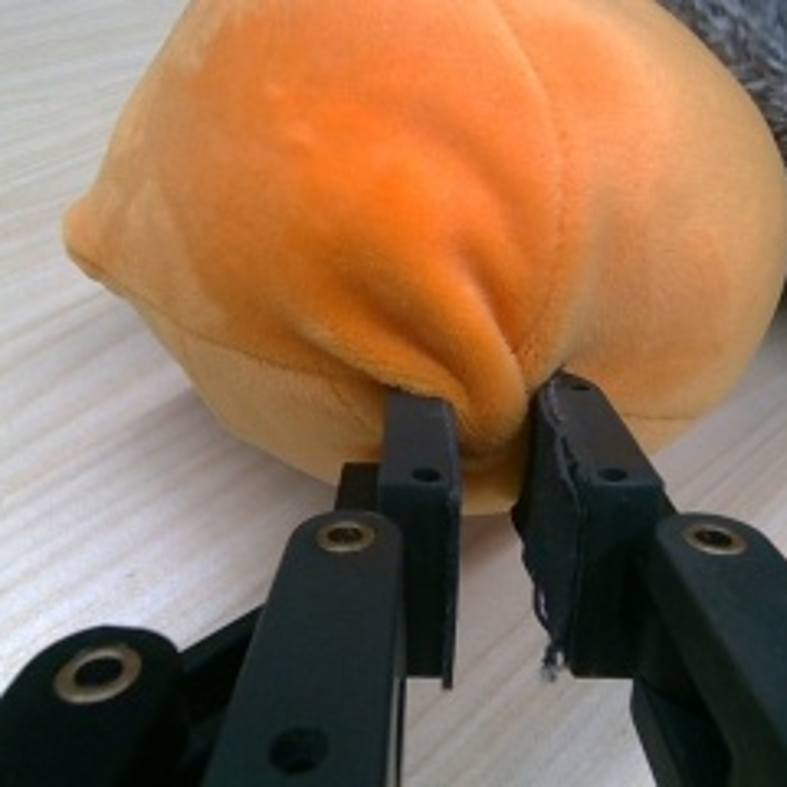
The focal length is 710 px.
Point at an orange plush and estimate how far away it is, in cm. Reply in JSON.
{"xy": [434, 198], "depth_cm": 9.2}
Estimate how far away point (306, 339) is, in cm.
9.7
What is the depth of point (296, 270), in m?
0.093
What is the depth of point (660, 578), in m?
0.070
